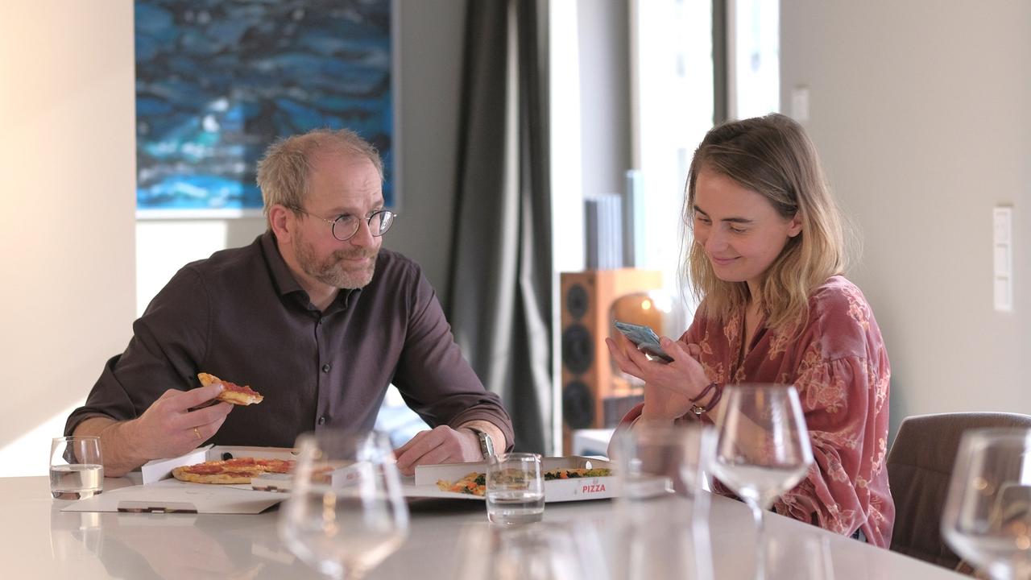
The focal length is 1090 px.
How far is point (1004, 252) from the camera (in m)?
2.988
